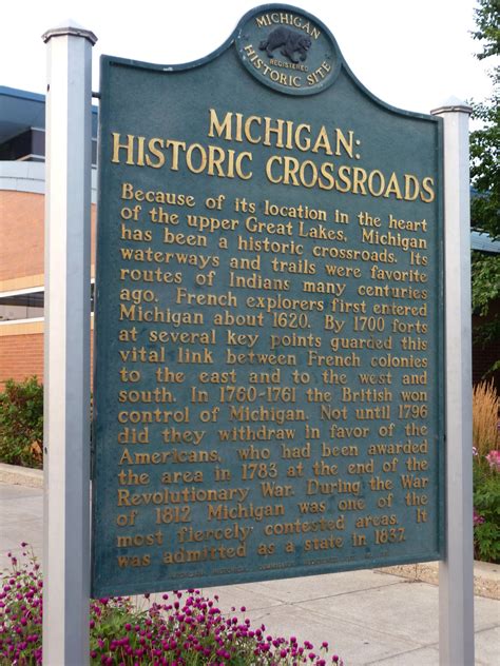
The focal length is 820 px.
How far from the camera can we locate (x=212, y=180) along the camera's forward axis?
344 centimetres

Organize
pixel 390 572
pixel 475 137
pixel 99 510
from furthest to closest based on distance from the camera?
1. pixel 475 137
2. pixel 390 572
3. pixel 99 510

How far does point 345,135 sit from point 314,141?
180 mm

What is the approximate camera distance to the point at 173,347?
10.8 ft

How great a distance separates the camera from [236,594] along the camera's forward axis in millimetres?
6613

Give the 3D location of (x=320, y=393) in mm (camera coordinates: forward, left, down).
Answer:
(3584, -308, 266)

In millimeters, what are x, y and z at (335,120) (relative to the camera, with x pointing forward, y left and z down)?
(3764, -396, -980)

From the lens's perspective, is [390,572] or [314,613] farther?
[390,572]

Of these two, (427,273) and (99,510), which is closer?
(99,510)

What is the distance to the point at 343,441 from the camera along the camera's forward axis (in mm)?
3646

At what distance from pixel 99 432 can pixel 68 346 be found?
1.17 ft

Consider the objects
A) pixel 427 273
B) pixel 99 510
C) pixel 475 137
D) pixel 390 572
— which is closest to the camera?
pixel 99 510

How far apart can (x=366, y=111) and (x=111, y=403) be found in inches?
72.8

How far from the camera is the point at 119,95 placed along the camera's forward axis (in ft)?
10.7

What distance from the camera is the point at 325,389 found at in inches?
142

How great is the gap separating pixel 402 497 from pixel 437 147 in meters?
1.74

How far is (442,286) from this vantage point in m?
4.00

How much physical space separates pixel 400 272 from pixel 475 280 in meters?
11.3

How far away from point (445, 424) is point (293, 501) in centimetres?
91

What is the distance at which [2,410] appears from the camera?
15.9 m

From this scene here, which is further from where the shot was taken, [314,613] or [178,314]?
[314,613]

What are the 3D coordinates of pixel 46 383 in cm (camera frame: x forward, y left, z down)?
(313, 78, 19)

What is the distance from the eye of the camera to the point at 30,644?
4145mm
